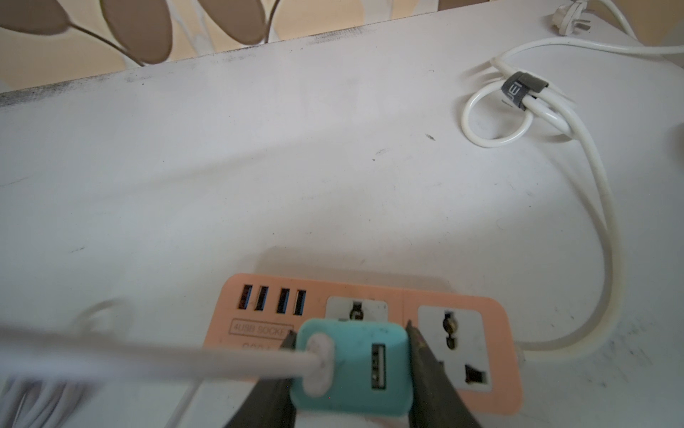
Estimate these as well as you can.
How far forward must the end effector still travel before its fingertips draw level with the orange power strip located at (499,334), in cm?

2.5 cm

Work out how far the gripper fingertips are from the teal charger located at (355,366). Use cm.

2.1 cm

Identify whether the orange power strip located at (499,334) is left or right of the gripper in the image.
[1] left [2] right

[2] right

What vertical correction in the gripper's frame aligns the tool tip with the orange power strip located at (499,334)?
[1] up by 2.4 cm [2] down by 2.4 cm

[2] down by 2.4 cm

